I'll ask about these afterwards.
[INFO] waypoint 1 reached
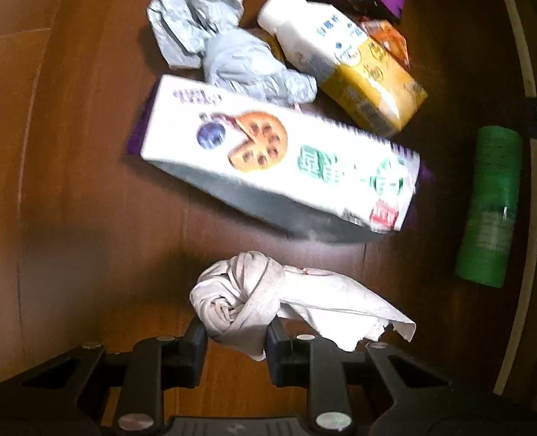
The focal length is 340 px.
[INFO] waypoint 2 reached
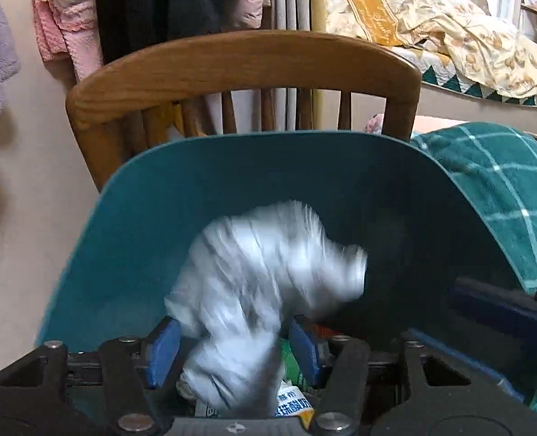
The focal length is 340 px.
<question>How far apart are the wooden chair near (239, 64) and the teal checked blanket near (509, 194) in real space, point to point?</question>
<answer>Around 16.0 inches.</answer>
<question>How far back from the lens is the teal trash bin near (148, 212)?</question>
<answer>Around 9.1 inches.</answer>
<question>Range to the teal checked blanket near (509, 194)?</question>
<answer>Around 15.4 inches.</answer>
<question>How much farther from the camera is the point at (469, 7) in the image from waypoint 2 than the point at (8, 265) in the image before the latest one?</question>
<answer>45.6 inches.</answer>
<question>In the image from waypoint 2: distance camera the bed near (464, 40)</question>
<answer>Around 46.8 inches.</answer>
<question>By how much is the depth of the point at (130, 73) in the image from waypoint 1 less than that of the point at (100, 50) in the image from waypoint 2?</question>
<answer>21.2 inches.</answer>
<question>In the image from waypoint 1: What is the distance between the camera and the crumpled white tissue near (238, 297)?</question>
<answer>Around 5.2 inches.</answer>
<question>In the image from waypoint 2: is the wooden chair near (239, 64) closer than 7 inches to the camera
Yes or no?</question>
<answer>No.</answer>
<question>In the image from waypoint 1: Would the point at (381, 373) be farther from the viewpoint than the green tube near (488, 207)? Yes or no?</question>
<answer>No.</answer>
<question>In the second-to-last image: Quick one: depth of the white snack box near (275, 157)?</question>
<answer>Around 7.7 inches.</answer>
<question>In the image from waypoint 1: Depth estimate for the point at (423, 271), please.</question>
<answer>Around 11.7 inches.</answer>
